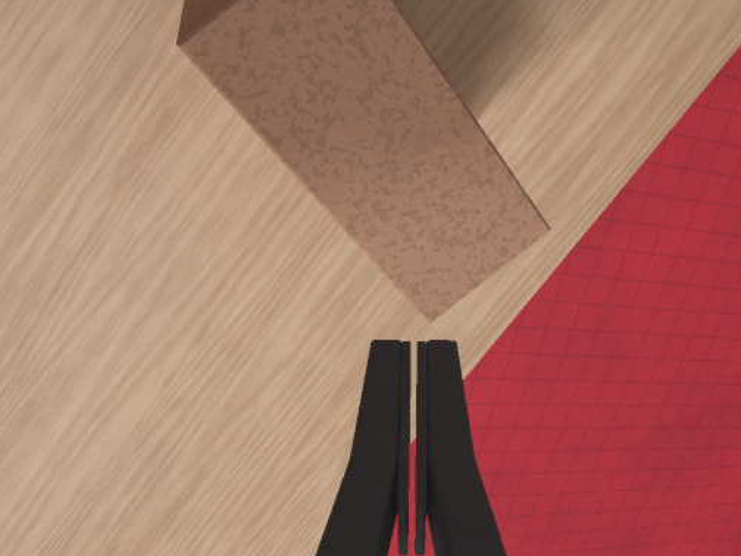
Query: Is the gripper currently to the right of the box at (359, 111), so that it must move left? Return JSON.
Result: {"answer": true}
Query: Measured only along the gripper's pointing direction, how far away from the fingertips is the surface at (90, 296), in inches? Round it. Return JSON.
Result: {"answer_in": 4}
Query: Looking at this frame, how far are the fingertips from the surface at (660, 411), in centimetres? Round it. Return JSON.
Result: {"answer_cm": 29}
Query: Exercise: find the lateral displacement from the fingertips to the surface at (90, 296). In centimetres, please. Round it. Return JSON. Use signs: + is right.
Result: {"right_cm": -12}
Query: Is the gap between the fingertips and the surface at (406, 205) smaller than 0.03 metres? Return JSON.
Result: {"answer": false}
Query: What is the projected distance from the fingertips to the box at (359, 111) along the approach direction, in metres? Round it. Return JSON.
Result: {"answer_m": 0.06}
